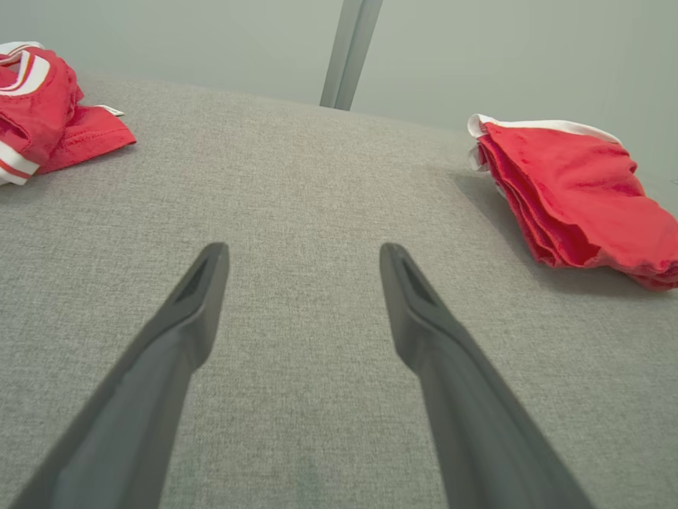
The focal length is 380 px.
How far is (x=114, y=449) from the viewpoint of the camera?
5.4cm

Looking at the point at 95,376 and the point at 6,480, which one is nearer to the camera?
the point at 6,480

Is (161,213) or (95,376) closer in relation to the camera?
(95,376)

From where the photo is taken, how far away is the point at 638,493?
0.203m

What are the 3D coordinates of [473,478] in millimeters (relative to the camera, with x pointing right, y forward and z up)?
(21, 62, -35)

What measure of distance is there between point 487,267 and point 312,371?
15.4cm

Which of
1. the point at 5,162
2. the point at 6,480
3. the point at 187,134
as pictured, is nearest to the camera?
the point at 6,480

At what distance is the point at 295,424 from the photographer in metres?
0.170

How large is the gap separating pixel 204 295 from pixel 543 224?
26.5 centimetres

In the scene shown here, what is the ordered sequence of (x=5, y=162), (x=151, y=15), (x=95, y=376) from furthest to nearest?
(x=151, y=15) > (x=5, y=162) > (x=95, y=376)

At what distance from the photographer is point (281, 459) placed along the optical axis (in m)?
0.160

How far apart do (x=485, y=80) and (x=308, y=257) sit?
0.758m

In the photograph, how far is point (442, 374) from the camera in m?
0.074

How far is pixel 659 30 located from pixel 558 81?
0.210 meters

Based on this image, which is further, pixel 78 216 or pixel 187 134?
pixel 187 134

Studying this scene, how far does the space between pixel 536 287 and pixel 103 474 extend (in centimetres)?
28.1

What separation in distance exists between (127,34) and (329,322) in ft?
2.313

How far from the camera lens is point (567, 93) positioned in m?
0.858

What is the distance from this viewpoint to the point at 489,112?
862 mm

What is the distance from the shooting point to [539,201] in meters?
0.286

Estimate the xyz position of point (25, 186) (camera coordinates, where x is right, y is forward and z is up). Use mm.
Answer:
(-198, 211, 43)

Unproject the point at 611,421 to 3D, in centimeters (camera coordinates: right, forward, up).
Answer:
(14.8, 22.3, -9.1)

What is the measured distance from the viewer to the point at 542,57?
795mm
